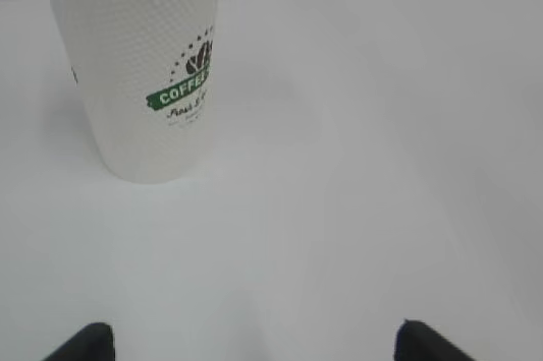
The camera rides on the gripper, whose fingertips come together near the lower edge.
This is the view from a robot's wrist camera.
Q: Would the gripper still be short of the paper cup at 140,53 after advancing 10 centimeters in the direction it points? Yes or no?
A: Yes.
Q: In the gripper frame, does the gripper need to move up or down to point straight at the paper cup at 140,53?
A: Up.
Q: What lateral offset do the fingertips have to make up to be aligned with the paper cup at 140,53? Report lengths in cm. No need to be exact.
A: Left 5 centimeters.
